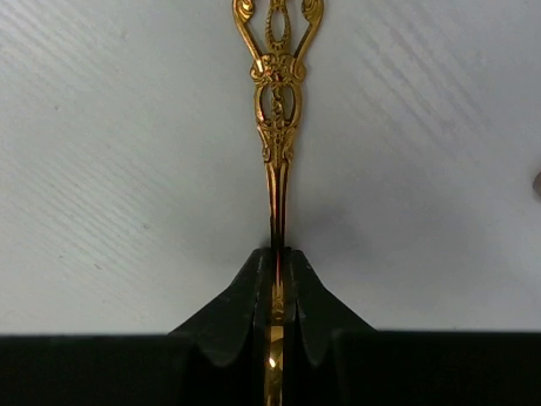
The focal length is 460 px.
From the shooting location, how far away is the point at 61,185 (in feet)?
0.44

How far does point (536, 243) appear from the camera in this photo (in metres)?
0.14

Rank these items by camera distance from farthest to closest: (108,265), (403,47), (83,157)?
(108,265) → (83,157) → (403,47)

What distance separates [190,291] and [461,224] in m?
0.09

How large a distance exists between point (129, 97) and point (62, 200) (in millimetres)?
42

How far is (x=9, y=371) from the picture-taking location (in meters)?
0.03

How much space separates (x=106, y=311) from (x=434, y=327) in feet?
0.39

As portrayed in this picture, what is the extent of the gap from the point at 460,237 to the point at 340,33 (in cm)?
7.2

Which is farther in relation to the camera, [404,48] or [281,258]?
[281,258]

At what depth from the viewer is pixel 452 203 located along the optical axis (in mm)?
132

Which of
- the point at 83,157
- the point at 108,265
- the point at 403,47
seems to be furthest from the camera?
the point at 108,265

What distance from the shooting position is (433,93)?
0.11 metres

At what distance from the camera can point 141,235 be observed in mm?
144

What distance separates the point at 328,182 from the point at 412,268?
43 millimetres

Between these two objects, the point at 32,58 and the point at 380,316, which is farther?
the point at 380,316

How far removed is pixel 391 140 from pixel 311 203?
0.03 meters

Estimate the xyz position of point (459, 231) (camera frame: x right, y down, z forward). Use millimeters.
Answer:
(57, 9, 138)

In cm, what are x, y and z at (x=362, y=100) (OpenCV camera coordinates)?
(2.3, -2.6, 11.5)

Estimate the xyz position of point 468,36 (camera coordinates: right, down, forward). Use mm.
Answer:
(46, -38, 105)

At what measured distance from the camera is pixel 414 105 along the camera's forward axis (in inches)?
4.54

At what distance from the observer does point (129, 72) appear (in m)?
0.11

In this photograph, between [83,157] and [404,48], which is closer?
[404,48]

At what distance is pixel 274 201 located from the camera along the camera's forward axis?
12.7cm
